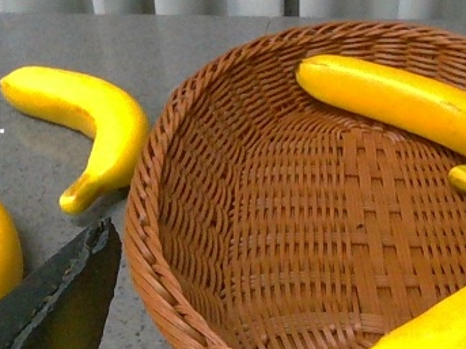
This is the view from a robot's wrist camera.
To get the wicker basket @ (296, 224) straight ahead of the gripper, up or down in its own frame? down
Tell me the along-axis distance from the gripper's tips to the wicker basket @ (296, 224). 16.7 cm
